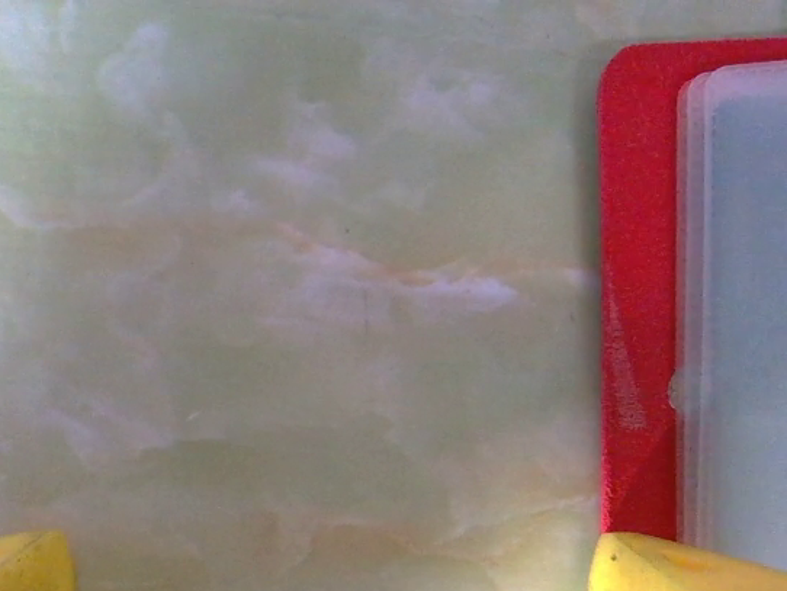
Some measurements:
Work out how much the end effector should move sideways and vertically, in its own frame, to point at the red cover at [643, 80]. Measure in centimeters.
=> right 4.9 cm; up 6.6 cm
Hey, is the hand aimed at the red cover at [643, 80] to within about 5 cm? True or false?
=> false
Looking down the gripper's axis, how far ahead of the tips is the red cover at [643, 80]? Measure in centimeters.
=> 3.0 cm
